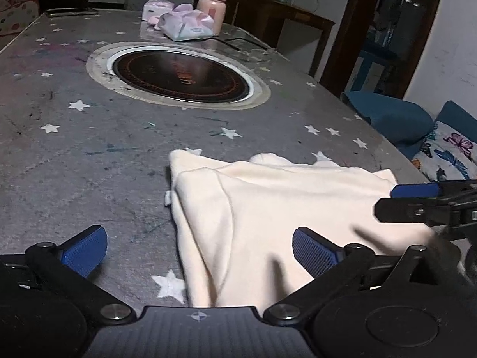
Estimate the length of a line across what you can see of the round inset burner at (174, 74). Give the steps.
True size ≈ 23.6 cm
Edges: (114, 61), (248, 91)
Size in pixels = √((248 − 114)² + (91 − 61)²) = 137 px
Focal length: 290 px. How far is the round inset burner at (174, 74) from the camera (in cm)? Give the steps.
Distance from the camera = focal length × true size / size in pixels = 290 × 23.6 / 137 = 50.0 cm
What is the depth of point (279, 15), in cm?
207.4
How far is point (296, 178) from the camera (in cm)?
25.3
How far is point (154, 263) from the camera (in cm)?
18.0
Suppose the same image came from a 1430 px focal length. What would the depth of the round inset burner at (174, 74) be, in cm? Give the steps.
Distance from the camera = focal length × true size / size in pixels = 1430 × 23.6 / 137 = 246.3 cm
